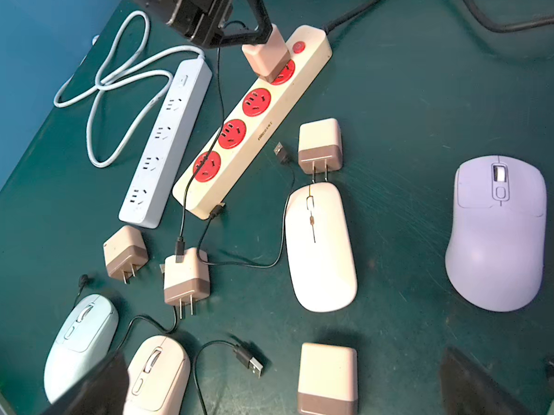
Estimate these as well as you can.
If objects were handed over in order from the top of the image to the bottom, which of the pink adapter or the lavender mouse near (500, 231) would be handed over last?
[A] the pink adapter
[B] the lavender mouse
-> [B]
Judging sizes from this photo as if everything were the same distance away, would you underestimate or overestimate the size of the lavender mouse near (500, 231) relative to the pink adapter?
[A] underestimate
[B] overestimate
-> [B]
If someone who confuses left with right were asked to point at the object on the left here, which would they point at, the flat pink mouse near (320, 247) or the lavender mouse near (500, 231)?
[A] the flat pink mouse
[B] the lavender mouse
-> [B]
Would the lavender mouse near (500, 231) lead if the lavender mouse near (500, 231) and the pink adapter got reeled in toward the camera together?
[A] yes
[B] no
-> [A]
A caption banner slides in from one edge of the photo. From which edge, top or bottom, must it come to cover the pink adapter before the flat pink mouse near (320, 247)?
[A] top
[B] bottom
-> [A]
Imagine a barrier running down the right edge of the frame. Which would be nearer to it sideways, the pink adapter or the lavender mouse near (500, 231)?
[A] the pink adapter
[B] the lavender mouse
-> [B]
